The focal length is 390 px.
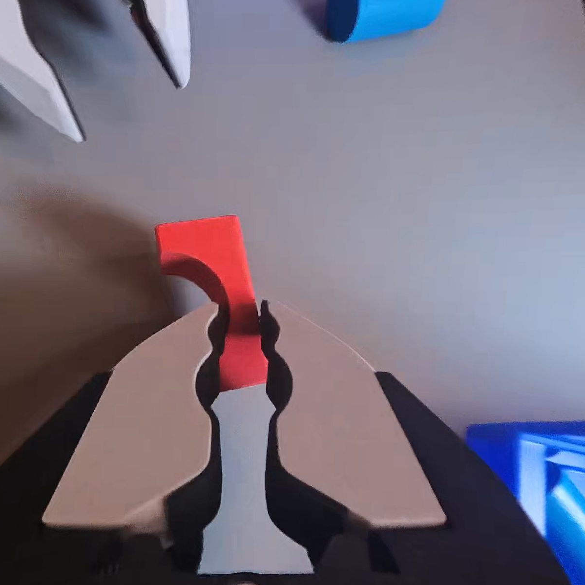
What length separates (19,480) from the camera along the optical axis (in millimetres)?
61

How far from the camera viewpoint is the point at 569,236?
0.275m

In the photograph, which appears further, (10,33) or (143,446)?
(10,33)

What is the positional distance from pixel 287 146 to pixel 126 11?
4.14 inches

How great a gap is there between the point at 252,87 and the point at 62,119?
108 mm

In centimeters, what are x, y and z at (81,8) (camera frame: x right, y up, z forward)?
(-10.7, 13.8, 19.9)

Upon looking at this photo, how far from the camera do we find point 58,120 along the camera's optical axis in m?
0.146

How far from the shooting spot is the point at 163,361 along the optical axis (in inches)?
3.70

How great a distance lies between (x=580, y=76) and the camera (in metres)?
0.322

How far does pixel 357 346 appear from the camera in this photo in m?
0.201

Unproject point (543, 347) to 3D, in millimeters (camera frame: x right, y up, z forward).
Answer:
(140, -35, 244)

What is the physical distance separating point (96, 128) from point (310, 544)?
0.638 feet

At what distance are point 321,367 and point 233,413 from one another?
3.48 inches

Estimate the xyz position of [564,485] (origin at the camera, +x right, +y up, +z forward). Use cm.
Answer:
(11.5, -8.6, 17.9)

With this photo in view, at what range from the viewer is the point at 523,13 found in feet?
1.047

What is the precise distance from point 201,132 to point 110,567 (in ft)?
0.636

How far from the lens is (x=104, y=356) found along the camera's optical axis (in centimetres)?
15.7

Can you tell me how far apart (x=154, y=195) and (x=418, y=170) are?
0.497ft

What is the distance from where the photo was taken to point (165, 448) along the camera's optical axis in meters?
0.070
